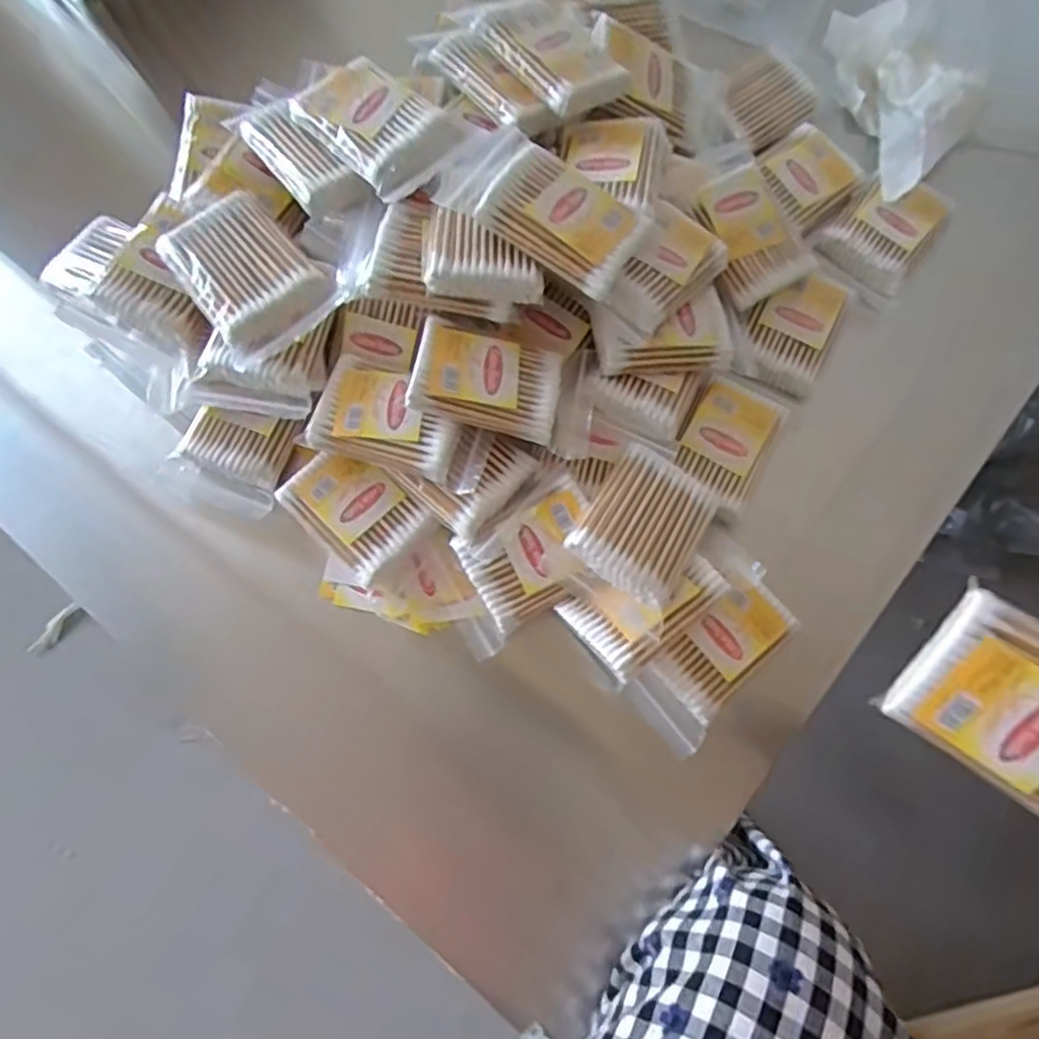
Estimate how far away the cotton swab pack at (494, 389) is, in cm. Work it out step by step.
Edge pixels: (416, 359), (558, 403)
Real size ~ 7.4 cm
Size in the image = sqrt((558 - 416)**2 + (403 - 359)**2) = 149 px
Focal length ~ 690 px
Distance from the camera = focal length * real size / size in the image = 690 * 7.4 / 149 = 34.3 cm
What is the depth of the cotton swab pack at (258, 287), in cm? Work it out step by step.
Edge pixels: (203, 209), (300, 336)
Real size ~ 8.1 cm
Size in the image = sqrt((300 - 203)**2 + (336 - 209)**2) = 160 px
Distance from the camera = focal length * real size / size in the image = 690 * 8.1 / 160 = 34.9 cm
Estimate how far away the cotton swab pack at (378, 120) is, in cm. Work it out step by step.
Edge pixels: (323, 76), (433, 175)
Real size ~ 7.5 cm
Size in the image = sqrt((433 - 323)**2 + (175 - 76)**2) = 148 px
Distance from the camera = focal length * real size / size in the image = 690 * 7.5 / 148 = 35.0 cm
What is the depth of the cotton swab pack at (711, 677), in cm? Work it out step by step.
Edge pixels: (652, 725), (777, 599)
Real size ~ 8.8 cm
Size in the image = sqrt((777 - 652)**2 + (725 - 599)**2) = 177 px
Distance from the camera = focal length * real size / size in the image = 690 * 8.8 / 177 = 34.3 cm
